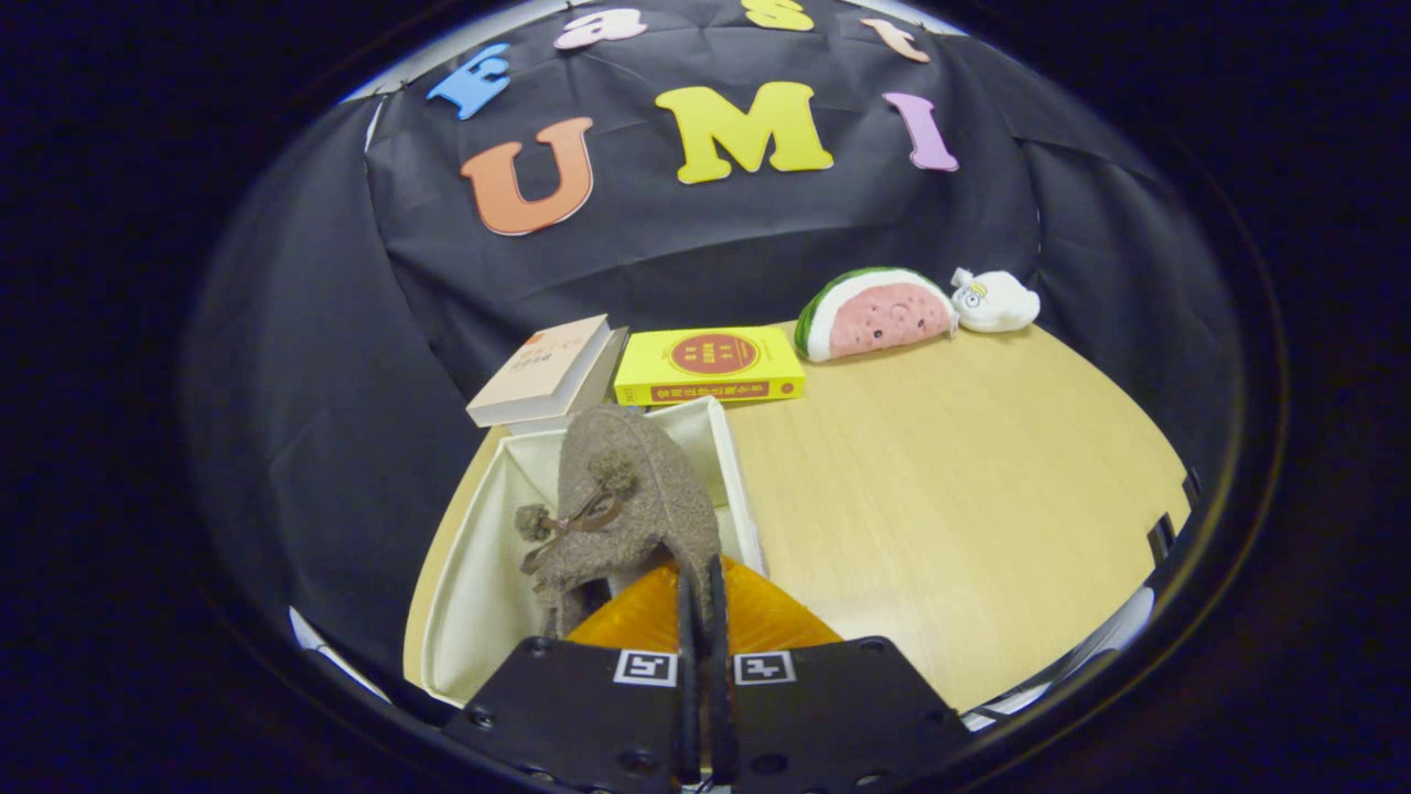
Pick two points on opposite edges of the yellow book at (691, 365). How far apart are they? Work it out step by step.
Physical size ≈ 26.2 cm
Opposite edges: (619, 369), (798, 361)
Apparent size = √((798 - 619)² + (369 - 361)²) = 179 px
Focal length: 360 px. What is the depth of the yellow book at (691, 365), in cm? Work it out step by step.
Depth = focal length × physical size / apparent size = 360 × 26.2 / 179 = 52.7 cm
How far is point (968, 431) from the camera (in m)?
0.38
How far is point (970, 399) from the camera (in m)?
0.43
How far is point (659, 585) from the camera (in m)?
0.12
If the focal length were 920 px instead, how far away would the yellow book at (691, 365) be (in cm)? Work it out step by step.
Depth = focal length × physical size / apparent size = 920 × 26.2 / 179 = 134.7 cm
